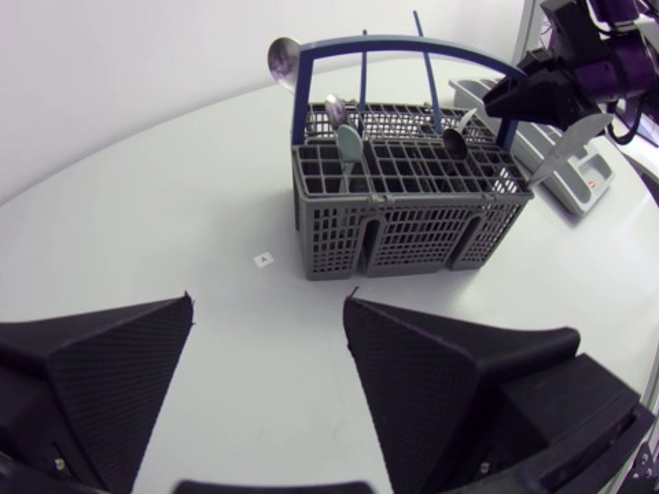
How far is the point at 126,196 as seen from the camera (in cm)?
37.2

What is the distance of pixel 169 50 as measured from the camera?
1.327 feet

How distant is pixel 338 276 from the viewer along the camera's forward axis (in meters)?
0.315

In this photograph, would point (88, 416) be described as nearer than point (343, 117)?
Yes

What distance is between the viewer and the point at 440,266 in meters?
0.323

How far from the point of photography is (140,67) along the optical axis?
1.291 ft

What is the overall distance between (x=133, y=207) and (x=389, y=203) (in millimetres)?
337

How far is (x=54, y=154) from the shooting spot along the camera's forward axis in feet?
1.248

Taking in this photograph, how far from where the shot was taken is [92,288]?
28.4cm

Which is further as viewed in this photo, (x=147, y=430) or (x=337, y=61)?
(x=337, y=61)

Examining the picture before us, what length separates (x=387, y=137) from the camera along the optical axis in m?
0.271

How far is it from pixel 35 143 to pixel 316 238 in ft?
1.742

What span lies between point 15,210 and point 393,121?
2.053 ft

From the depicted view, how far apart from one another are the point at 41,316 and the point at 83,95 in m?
0.371

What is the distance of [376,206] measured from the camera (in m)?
0.233

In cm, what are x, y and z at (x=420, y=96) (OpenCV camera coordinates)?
(20.3, -30.5, 58.0)

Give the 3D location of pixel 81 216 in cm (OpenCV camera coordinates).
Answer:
(-35.5, -4.0, 34.4)

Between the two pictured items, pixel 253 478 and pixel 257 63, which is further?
pixel 257 63

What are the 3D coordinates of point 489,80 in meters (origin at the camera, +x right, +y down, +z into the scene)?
(0.377, -0.354, 0.560)

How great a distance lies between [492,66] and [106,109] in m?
0.571

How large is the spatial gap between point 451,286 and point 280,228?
20.4cm

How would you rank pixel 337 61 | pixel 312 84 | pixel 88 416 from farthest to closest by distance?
pixel 337 61 → pixel 312 84 → pixel 88 416

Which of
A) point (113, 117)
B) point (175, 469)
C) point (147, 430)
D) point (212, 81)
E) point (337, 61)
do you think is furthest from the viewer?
point (337, 61)
